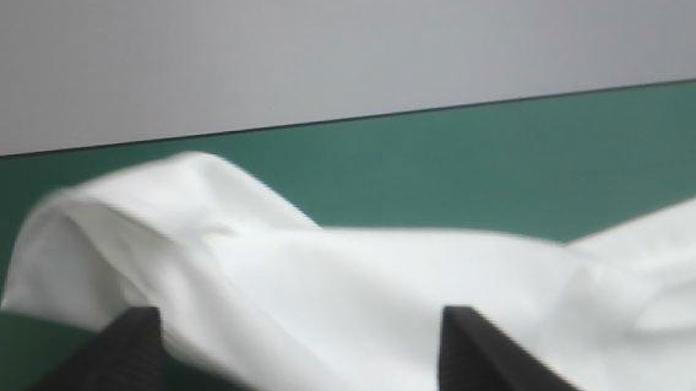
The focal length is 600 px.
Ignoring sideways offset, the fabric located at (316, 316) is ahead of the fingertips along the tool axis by 126 mm.
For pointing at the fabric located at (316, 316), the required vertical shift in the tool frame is down.
